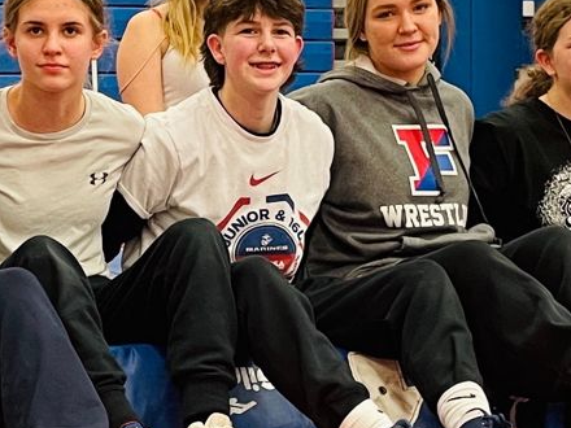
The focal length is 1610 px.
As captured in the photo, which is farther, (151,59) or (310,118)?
(151,59)

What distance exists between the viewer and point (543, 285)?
2608 millimetres

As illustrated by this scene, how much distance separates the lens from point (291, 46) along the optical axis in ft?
8.85

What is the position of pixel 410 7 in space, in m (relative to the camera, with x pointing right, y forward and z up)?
(0.22, 2.87, 0.37)

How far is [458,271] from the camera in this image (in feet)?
8.57

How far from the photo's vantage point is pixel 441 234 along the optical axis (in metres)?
2.82

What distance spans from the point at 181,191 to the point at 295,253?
22cm

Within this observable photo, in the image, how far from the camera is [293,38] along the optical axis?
2711mm

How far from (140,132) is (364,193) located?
404 millimetres

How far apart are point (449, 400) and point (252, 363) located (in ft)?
1.20

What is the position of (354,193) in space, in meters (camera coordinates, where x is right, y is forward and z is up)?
(0.12, 2.80, 0.04)

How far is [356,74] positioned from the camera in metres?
2.92

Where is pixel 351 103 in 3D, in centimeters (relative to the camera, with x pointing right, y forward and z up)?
(12, 288, 20)

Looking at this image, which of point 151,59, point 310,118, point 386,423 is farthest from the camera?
point 151,59

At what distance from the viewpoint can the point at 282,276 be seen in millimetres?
2448

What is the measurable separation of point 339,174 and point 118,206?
0.39 m

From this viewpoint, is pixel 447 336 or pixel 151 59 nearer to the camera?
pixel 447 336

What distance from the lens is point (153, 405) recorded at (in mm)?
2527

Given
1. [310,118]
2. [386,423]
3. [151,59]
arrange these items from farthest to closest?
1. [151,59]
2. [310,118]
3. [386,423]

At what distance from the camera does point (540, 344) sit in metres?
2.51

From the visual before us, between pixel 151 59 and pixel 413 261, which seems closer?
pixel 413 261

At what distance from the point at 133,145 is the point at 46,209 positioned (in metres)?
0.19

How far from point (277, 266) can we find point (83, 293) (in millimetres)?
358
